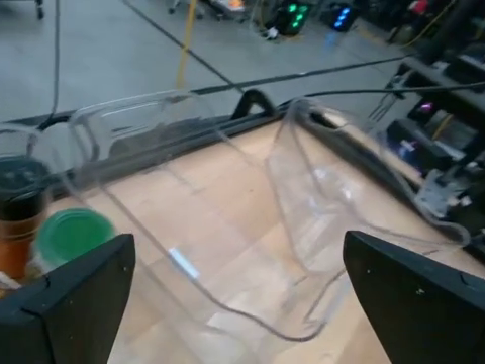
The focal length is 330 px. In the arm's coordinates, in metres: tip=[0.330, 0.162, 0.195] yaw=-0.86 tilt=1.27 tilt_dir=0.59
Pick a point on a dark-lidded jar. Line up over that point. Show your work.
Dark-lidded jar: pixel (12, 211)
Spot straight below the gripper: below the picture
Error right in the picture ≈ -0.102 m
Error up in the picture ≈ 0.073 m
Picture right, in the arm's axes = (cos(yaw), sin(yaw)) = (cos(-0.86), sin(-0.86)) = (0.652, -0.758)
Picture up, in the arm's axes = (-sin(yaw), cos(yaw)) = (0.758, 0.652)
Move = error right * picture right + error up * picture up = -0.102 * (0.652, -0.758) + 0.073 * (0.758, 0.652) = (-0.011, 0.125) m
Target = tip + move = (0.330, 0.162) + (-0.011, 0.125) = (0.319, 0.287) m
Distance to move = sqrt((-0.011)^2 + 0.125^2) = 0.125 m
Lined up before moving (within 0.02 m)? 0.125 >= 0.02, so no
